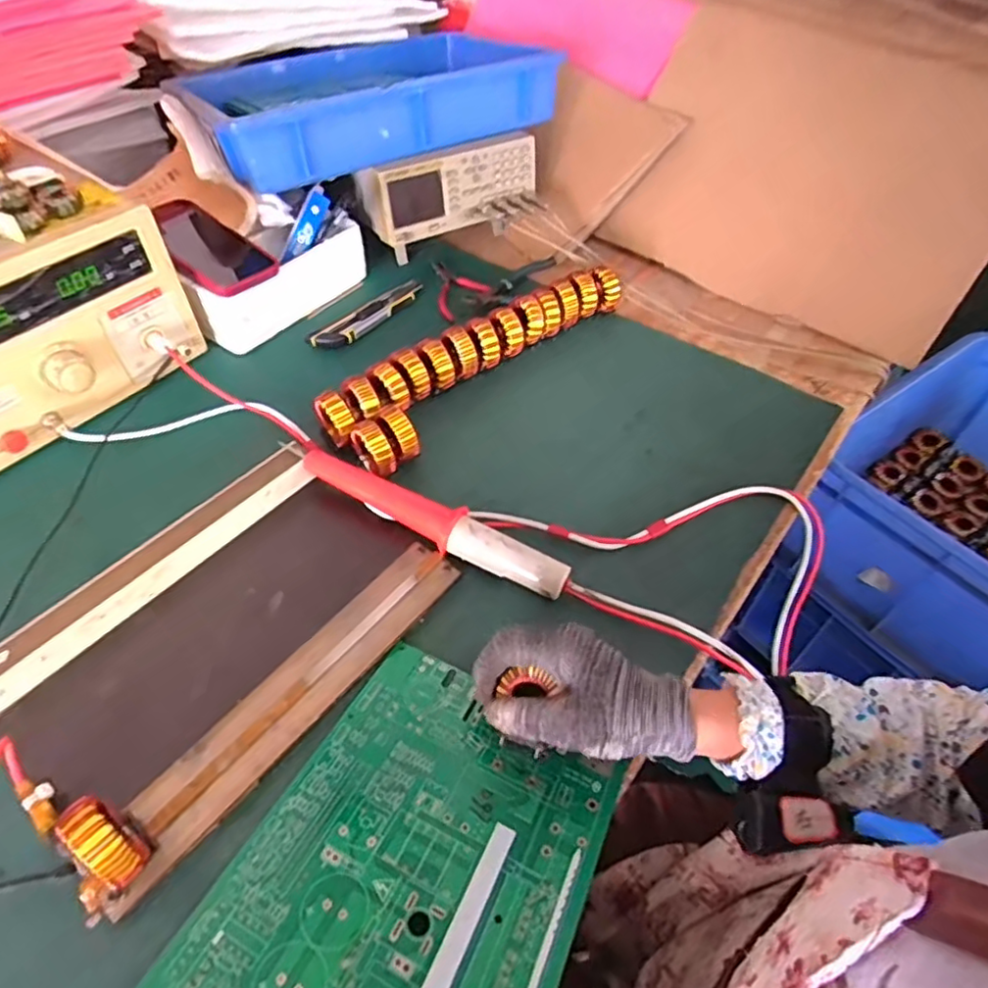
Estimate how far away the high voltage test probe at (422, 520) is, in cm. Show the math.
Opposite edges: (309, 452), (562, 590)
True span ≈ 23.9 cm
Span in the image = √((562 − 309)² + (590 − 452)²) = 288 px
Focal length ≈ 620 px
Distance = focal length × true span / span in the image = 620 × 23.9 / 288 = 51.5 cm
